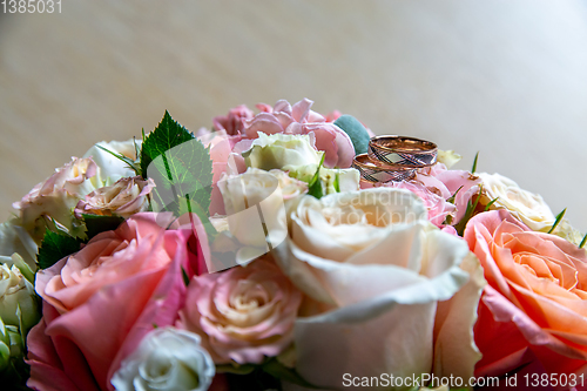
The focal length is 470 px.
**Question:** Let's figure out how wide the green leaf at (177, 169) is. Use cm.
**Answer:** 2 centimeters

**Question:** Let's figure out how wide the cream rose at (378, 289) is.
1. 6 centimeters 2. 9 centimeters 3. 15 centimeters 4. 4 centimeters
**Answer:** 1.

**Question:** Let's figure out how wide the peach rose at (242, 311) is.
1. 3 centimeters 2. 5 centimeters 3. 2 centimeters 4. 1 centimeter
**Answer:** 1.

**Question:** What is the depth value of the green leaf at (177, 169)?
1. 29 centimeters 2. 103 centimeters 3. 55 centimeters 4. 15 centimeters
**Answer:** 4.

